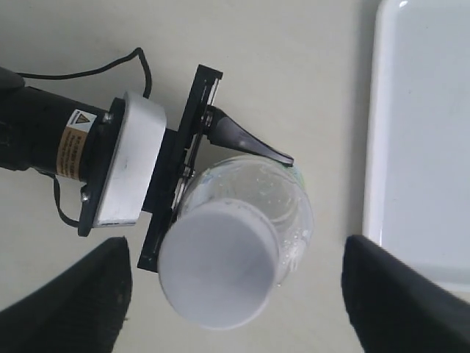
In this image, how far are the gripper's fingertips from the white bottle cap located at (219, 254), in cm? roughly 1 centimetre
